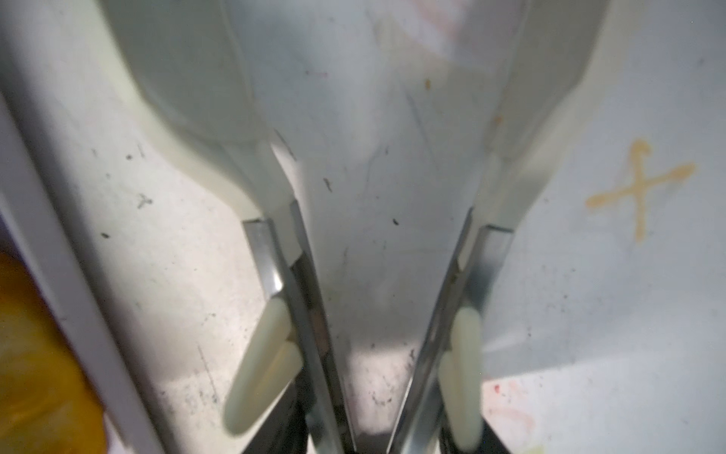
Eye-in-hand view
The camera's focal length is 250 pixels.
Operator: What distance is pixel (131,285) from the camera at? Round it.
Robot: 0.09 m
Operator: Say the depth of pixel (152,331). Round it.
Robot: 0.10 m
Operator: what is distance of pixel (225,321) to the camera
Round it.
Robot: 0.09 m
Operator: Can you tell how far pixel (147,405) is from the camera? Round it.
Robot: 0.11 m
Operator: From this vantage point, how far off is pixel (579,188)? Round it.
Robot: 0.07 m
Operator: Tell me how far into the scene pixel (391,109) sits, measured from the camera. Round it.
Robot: 0.07 m
